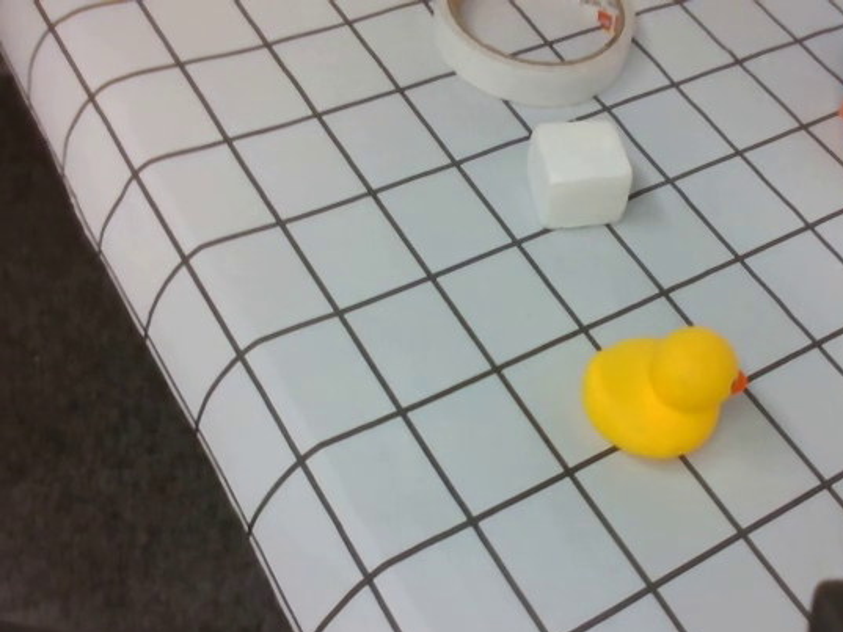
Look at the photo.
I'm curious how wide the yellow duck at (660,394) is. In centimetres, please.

About 5.5 centimetres

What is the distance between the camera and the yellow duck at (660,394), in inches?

About 12.9 inches

